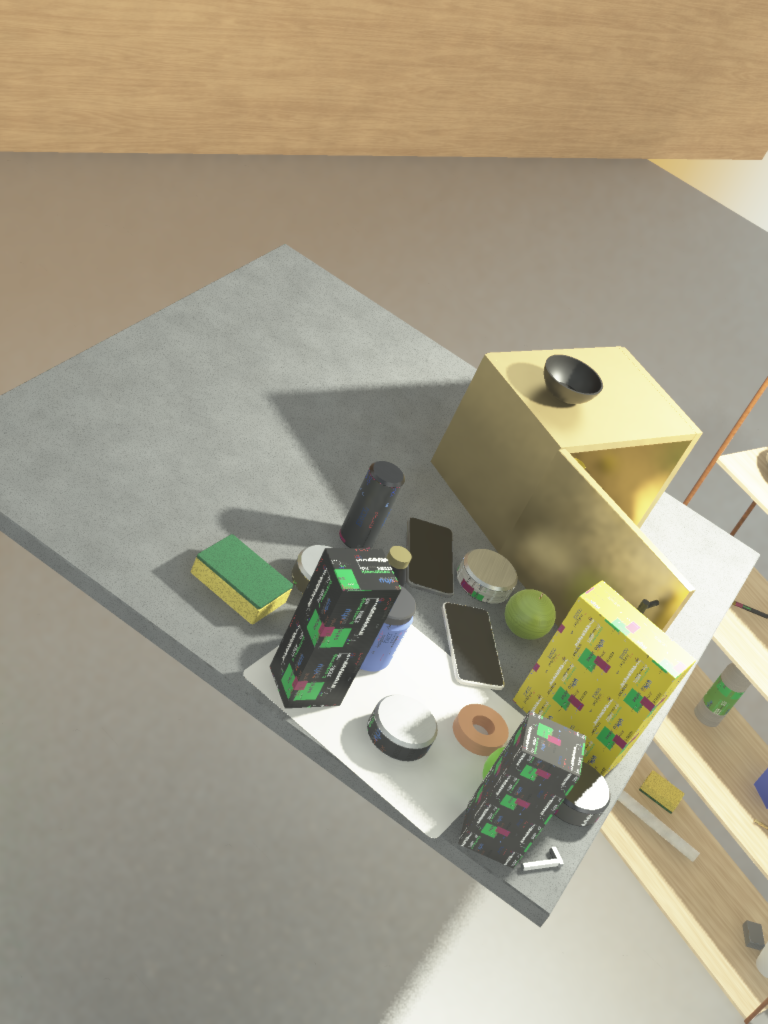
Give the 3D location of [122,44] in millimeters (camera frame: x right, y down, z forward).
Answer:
(-774, -1384, 4189)

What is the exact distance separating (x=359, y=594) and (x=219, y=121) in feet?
10.842

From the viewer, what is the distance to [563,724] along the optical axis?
1.870 m

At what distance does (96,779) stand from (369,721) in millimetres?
1097

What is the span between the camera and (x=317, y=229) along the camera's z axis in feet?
14.990

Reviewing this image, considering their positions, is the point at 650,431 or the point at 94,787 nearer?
the point at 650,431

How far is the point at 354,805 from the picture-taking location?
287.9cm

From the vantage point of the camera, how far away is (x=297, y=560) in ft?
6.283

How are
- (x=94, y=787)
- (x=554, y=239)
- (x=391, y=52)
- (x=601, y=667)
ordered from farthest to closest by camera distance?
(x=554, y=239)
(x=391, y=52)
(x=94, y=787)
(x=601, y=667)

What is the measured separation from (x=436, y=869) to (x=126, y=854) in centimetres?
63.0

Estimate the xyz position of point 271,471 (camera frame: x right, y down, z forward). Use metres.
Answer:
(-0.166, -0.060, 2.086)

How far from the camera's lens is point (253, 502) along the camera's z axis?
2.020 metres

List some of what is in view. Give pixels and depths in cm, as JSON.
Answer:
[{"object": "phone", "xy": [472, 646], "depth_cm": 195.0}, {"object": "box", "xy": [523, 789], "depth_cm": 161.7}]

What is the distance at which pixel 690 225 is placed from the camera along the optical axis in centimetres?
569.8

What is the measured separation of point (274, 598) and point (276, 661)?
0.325 ft

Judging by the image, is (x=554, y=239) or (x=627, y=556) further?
(x=554, y=239)

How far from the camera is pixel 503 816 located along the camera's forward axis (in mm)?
1649

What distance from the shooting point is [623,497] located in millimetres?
2313
